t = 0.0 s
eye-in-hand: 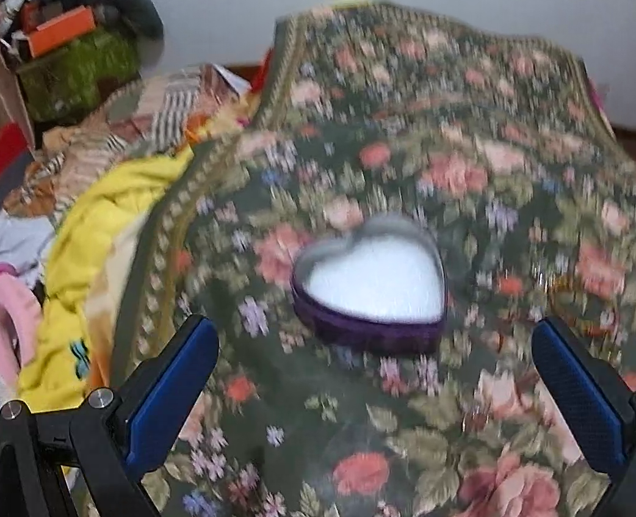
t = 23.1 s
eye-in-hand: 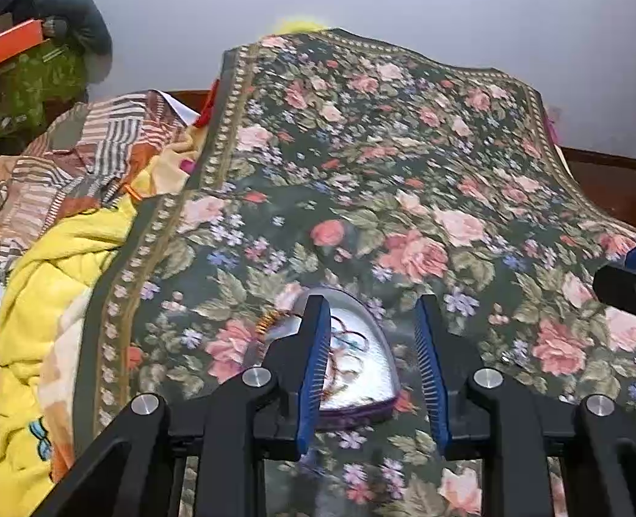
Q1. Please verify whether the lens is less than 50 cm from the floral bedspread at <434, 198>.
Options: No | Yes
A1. Yes

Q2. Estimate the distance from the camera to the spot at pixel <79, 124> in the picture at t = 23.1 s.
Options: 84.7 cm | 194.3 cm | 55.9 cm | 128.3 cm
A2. 84.7 cm

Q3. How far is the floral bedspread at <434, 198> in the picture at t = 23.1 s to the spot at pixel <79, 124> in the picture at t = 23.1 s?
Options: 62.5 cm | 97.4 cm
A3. 97.4 cm

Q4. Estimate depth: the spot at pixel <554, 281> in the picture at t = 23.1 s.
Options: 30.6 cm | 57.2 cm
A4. 30.6 cm

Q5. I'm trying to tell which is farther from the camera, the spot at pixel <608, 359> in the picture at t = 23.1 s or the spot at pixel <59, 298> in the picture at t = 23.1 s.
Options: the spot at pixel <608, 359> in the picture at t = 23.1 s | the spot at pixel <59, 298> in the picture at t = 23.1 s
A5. the spot at pixel <59, 298> in the picture at t = 23.1 s

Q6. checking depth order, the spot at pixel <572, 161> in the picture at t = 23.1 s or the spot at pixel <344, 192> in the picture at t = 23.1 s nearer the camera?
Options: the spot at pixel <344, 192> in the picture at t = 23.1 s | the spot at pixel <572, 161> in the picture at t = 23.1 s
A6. the spot at pixel <344, 192> in the picture at t = 23.1 s

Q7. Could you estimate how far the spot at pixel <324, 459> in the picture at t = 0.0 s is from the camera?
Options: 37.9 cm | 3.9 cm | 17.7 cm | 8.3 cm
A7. 17.7 cm

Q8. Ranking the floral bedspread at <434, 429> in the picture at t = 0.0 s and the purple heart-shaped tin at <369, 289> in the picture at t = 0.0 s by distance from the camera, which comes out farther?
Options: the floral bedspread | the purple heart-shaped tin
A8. the purple heart-shaped tin

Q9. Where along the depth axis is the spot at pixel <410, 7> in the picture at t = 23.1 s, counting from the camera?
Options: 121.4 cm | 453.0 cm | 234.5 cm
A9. 121.4 cm

